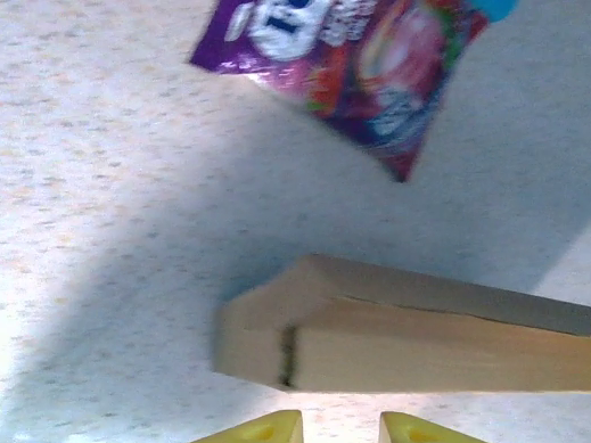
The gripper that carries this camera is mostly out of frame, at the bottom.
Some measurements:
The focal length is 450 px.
which direction should the robot hand go, and how much, to face the purple candy packet at (369, 65) straight on
a) 15 mm right and 63 mm up b) 15 mm right and 63 mm down
a
How far must the end effector move forward until its tips are level with the purple candy packet at (369, 65)?
a) 382 mm b) 128 mm c) 221 mm
c
The cardboard at (341, 325) within 90 mm of the fingers' ends?
a) Yes b) No
a
